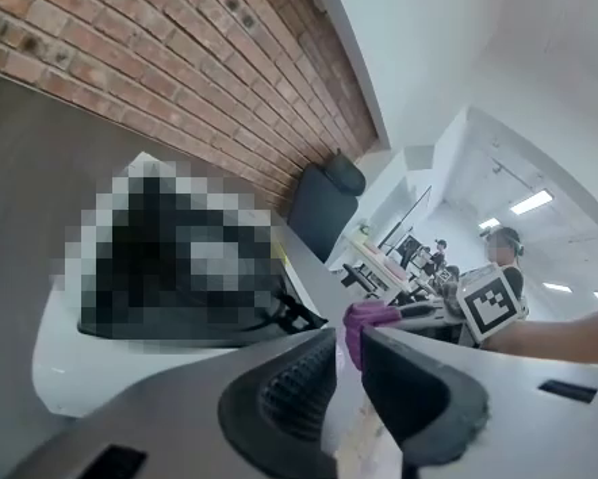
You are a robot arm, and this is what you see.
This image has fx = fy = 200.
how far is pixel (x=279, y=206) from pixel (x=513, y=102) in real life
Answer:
Approximately 1866 mm.
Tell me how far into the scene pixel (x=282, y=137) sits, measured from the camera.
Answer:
Approximately 839 mm.
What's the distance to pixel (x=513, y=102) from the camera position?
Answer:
Approximately 793 mm.
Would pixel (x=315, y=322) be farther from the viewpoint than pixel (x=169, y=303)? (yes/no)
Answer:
Yes.
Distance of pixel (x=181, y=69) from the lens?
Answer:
Approximately 449 mm.
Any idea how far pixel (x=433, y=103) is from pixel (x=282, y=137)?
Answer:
Approximately 1156 mm.
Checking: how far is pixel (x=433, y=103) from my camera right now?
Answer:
Approximately 1069 mm.
